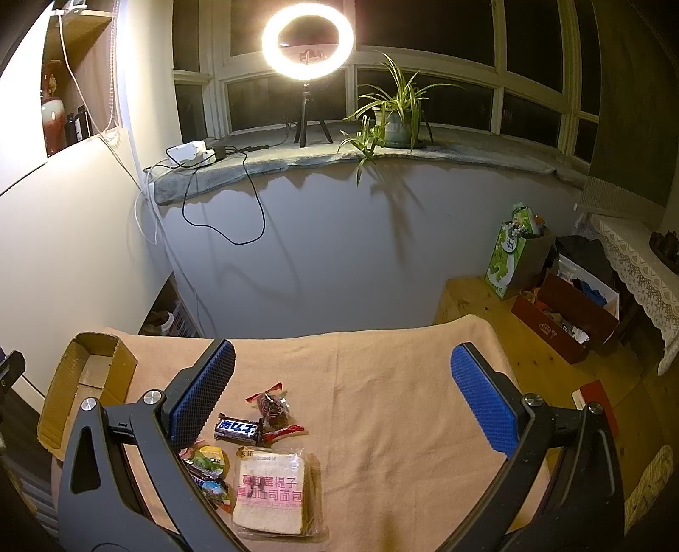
Is the point at (276, 247) more in the foreground than the potted plant? Reply YES or NO. Answer: NO
Give me the depth of the point at (175, 298). Answer: 82.7 centimeters
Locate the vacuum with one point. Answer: No vacuum in view, so I can't say.
What distance is the tan cloth at (382, 403) from the camera at? Answer: 30.8 centimeters
